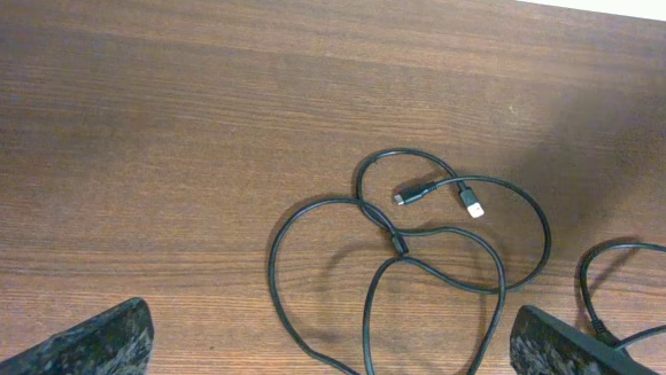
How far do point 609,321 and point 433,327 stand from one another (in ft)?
0.621

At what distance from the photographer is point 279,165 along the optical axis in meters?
0.390

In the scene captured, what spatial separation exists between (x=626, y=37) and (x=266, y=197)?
1.919 feet

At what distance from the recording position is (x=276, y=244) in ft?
1.161

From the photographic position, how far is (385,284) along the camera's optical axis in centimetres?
35.6

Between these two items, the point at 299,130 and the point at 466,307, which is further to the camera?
the point at 299,130

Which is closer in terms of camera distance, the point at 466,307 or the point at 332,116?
the point at 466,307

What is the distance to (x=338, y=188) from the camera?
0.389m

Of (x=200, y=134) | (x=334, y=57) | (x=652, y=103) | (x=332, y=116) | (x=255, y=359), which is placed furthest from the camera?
(x=652, y=103)

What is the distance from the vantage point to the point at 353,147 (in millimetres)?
411

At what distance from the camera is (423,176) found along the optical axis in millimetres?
408

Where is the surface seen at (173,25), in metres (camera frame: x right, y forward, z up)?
(-0.188, 0.443, 0.192)

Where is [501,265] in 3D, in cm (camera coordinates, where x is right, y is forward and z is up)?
(17.0, 37.1, -7.9)

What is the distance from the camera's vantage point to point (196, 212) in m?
0.359

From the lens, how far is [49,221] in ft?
1.109

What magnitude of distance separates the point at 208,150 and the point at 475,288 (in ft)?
0.992

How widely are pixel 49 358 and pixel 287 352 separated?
282mm

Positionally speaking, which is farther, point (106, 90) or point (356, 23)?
point (356, 23)

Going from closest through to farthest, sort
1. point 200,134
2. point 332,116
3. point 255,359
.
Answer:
1. point 255,359
2. point 200,134
3. point 332,116

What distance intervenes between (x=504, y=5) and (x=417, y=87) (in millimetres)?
222

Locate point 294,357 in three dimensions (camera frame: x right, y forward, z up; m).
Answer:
(-0.033, 0.321, -0.147)

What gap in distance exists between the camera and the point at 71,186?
0.353 metres

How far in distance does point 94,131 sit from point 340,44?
0.292m
